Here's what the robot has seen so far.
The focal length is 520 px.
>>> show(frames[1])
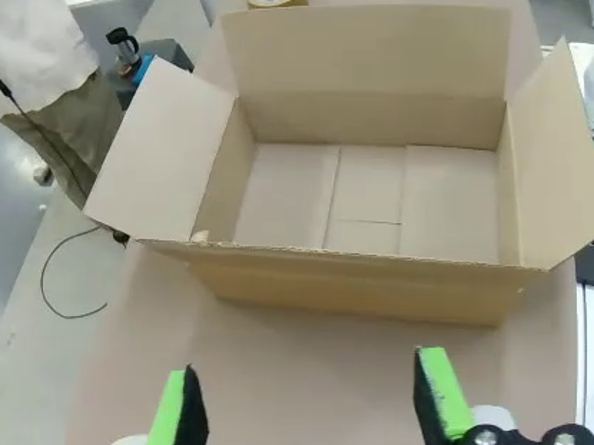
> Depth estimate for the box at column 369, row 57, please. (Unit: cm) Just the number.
59.8
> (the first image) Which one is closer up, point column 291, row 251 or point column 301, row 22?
point column 291, row 251
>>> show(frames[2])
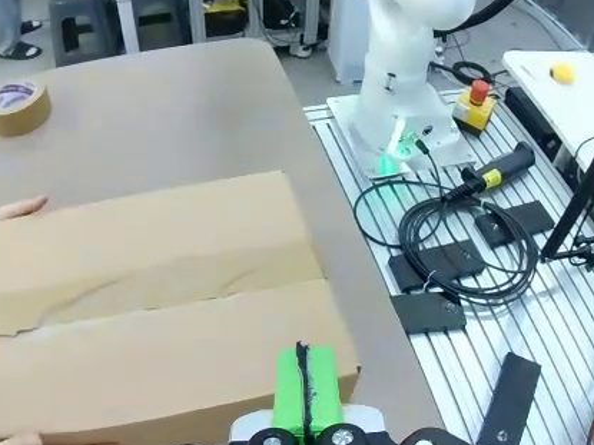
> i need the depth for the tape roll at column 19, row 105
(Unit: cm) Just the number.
72.8
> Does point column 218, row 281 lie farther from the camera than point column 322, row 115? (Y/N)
N
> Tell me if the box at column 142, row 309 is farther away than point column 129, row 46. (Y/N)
N
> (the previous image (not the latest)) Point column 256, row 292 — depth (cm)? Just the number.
58.4
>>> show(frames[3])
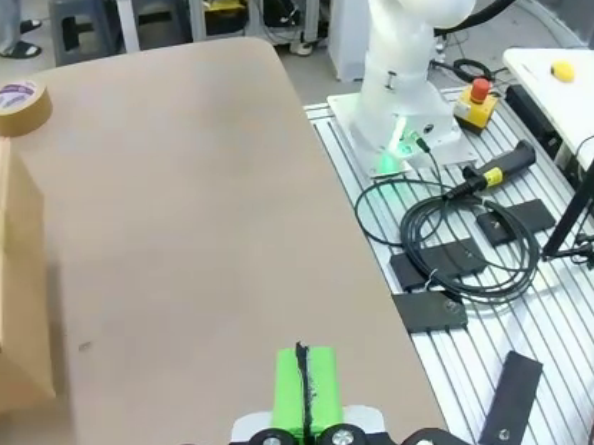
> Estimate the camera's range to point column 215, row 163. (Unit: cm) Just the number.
72.0
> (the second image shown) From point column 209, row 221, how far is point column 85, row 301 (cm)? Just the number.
14.8
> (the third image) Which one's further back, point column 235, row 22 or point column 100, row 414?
point column 235, row 22
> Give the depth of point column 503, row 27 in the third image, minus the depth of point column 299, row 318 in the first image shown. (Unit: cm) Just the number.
217.6
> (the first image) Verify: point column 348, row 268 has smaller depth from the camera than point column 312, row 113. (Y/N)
Y
